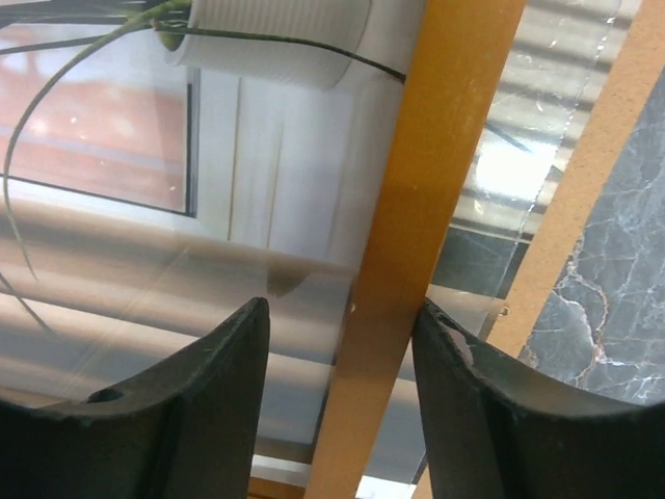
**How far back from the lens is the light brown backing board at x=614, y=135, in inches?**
4.8 inches from the camera.

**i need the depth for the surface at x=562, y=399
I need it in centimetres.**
Somewhere near 6.8 centimetres.

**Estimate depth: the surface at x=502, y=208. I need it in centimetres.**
I'd say 13.4 centimetres.

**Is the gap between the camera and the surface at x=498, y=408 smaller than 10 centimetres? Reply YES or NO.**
YES

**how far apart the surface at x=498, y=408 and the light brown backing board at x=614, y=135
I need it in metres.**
Approximately 0.096 metres.

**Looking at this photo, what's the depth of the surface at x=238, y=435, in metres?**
About 0.100 metres.

